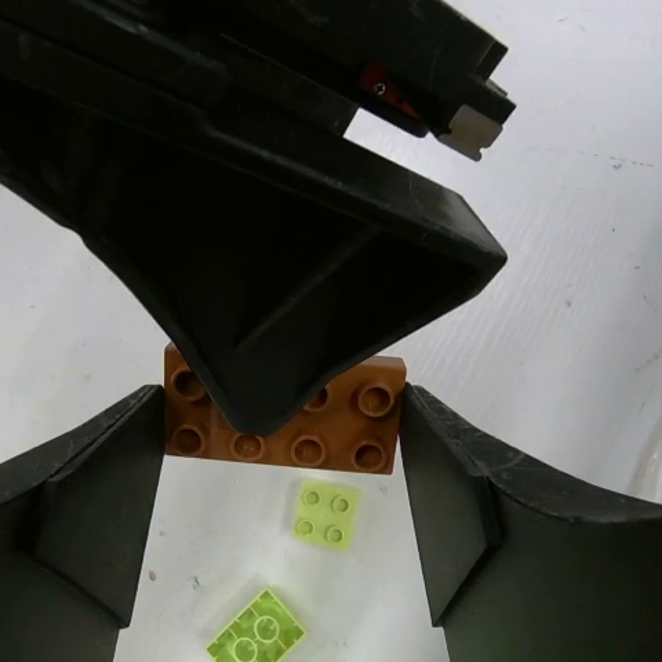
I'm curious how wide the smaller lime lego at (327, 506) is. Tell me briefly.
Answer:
1.2in
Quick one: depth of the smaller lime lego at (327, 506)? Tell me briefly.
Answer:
Its depth is about 11.3in.
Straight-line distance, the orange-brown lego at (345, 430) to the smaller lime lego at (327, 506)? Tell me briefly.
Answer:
About 6.2in.
